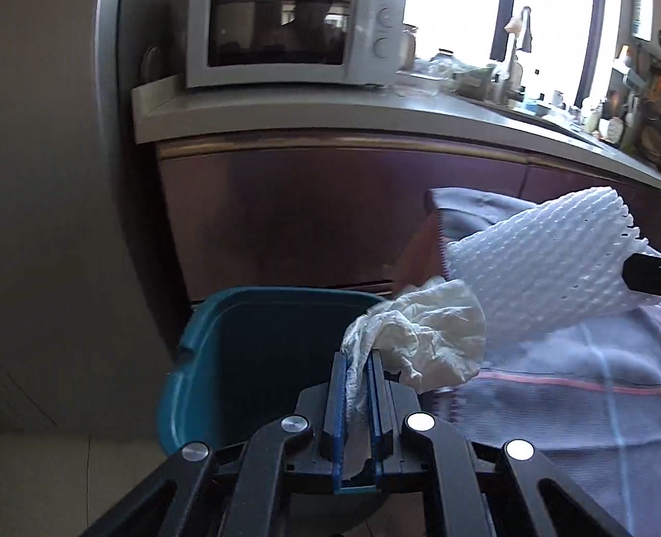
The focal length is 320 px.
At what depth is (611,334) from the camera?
0.196 m

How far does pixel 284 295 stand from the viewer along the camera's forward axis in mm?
261

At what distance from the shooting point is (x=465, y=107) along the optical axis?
2.080 ft

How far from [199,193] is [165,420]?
0.412 metres

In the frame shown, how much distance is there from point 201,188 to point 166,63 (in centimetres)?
33.3

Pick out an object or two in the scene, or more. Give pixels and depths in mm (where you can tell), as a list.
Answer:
- tabletop [586,412]: 144 mm
- teal bin [225,348]
- net [544,264]
- crumpled white tissue [423,332]: 120 mm
- white microwave [293,34]: 518 mm

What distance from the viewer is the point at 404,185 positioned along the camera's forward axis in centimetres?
56.7

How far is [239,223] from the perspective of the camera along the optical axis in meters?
0.540

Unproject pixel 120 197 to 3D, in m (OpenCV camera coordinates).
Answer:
(-0.342, -0.115, 0.434)

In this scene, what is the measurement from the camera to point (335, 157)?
50.4 cm

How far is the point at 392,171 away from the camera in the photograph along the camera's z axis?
1.785 feet

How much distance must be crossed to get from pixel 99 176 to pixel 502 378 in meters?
0.528

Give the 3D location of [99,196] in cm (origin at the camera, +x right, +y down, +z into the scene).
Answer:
(-34.4, -10.7, 37.9)

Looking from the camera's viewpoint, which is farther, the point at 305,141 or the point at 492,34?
the point at 492,34

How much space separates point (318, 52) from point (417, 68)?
54.4cm

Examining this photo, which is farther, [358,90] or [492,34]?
[492,34]

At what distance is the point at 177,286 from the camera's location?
2.055 ft

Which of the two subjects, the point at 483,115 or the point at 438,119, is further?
the point at 483,115
